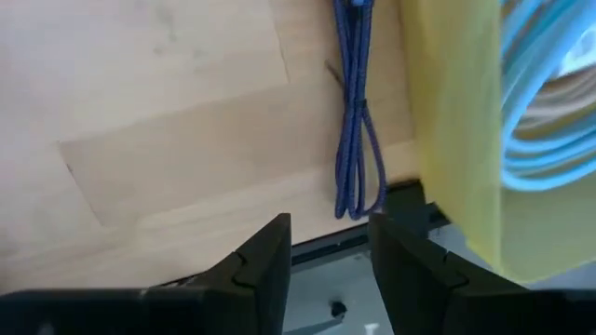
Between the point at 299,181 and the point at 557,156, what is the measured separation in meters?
0.135

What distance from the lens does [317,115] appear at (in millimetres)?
152

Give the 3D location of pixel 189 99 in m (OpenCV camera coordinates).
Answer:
(-0.051, -0.033, 0.139)

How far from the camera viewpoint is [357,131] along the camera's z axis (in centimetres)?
14.6

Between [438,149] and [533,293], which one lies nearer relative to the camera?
[533,293]

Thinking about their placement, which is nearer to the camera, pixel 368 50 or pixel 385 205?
pixel 368 50

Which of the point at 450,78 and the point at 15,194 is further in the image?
the point at 15,194

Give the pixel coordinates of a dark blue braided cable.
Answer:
(355, 130)

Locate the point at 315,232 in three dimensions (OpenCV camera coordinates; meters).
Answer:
(0.009, 0.036, 0.174)

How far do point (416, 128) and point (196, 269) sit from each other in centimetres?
14.4

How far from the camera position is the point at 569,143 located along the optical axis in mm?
155

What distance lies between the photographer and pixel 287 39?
0.450 feet

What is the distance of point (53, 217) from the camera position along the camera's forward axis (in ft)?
0.478

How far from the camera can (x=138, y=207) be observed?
0.152 meters

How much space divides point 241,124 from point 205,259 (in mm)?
79

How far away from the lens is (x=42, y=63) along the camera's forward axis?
124 mm

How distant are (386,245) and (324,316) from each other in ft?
0.438

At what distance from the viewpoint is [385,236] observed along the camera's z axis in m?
0.088
